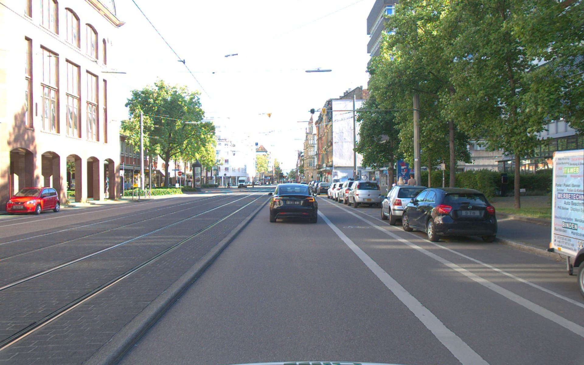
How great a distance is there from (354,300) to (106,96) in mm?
43083

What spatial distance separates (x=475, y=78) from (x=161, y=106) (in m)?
55.7

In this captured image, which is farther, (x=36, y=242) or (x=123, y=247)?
(x=36, y=242)

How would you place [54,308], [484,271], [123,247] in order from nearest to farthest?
[54,308], [484,271], [123,247]

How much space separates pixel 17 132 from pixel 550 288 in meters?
30.6

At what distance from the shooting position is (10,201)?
28.7 meters

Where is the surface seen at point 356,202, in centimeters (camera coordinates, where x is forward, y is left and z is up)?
(3021, -368, -136)

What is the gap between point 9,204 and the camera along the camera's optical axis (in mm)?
26911

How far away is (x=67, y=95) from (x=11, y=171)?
9.75m

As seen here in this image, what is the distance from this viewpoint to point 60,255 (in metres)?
10.5

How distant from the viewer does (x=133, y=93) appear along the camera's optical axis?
230 feet

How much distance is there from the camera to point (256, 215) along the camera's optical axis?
22.8 m

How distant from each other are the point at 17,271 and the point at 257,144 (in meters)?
48.2

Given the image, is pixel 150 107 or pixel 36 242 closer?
pixel 36 242

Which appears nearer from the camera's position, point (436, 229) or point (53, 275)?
point (53, 275)

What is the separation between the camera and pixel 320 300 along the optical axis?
655cm

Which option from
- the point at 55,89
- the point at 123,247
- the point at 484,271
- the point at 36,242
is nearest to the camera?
the point at 484,271

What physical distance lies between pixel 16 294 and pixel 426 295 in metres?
5.77

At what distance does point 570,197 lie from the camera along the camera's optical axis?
7672 millimetres

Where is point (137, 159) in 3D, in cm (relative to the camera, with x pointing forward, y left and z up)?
(7891, 2563, 304)

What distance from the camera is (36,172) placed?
31.9m

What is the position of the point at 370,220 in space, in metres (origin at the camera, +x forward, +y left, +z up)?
(20.99, -3.14, -1.66)

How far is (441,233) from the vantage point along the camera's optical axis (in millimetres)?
13269
